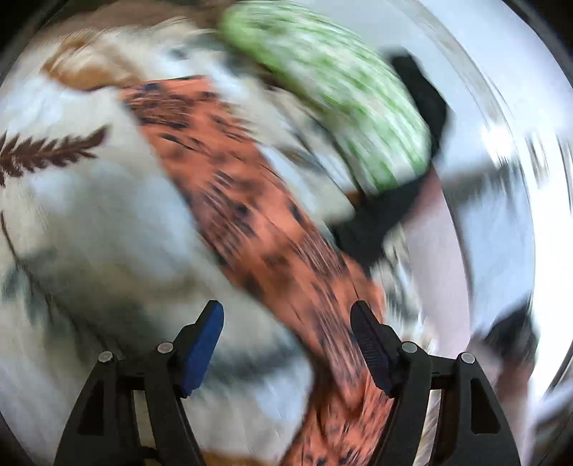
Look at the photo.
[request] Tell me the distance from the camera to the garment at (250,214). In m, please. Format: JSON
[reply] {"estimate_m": 0.154}
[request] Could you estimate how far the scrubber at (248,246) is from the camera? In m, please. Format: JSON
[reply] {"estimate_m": null}
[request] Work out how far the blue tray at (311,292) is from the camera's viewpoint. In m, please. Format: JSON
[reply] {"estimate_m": null}
